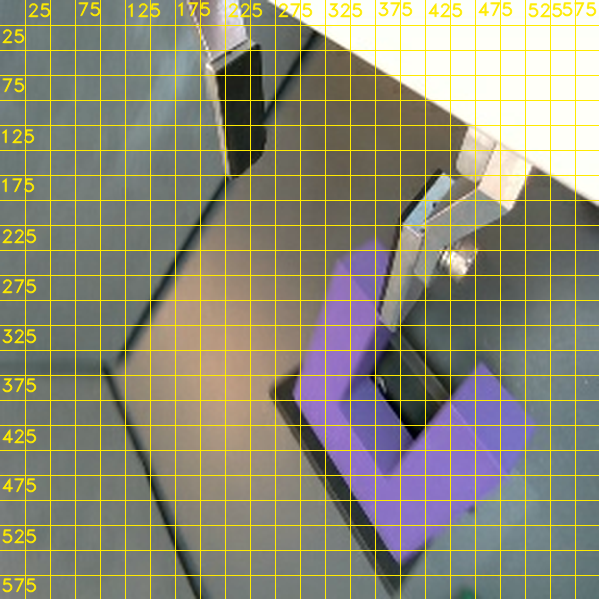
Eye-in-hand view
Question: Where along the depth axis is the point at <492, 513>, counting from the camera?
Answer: 22.1 cm

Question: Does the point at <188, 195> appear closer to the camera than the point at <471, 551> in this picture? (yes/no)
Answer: No

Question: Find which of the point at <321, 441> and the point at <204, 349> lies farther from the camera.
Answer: The point at <204, 349>

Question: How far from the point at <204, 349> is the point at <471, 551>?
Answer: 23.2 cm

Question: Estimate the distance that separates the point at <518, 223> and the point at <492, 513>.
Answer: 13.7 cm

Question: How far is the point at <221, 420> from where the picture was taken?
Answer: 31.3 cm

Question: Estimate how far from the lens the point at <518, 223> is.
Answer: 23.2 cm

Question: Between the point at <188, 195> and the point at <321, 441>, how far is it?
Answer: 20.3 cm

